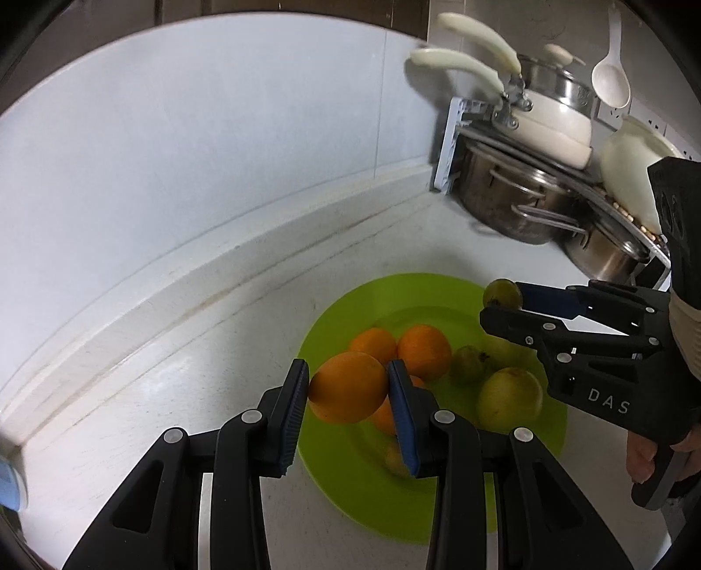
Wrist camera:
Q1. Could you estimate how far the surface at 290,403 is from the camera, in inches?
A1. 3.4

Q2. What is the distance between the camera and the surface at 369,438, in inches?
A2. 6.2

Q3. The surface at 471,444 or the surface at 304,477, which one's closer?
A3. surface at 471,444

